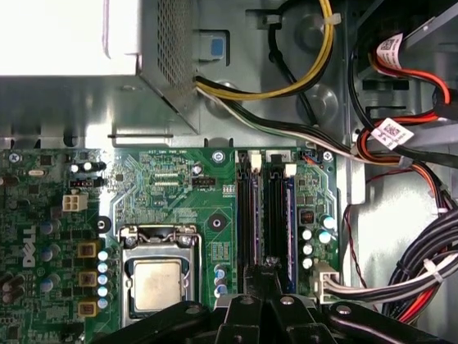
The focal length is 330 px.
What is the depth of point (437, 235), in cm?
16.6
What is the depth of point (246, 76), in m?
0.230
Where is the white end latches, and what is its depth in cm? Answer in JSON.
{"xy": [290, 170], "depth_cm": 19.6}
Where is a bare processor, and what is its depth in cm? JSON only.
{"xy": [157, 286], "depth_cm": 20.5}
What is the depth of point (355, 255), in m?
0.225
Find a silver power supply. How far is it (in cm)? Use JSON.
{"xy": [61, 16], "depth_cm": 7.4}
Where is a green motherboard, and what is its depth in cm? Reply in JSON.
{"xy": [168, 172], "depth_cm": 21.5}
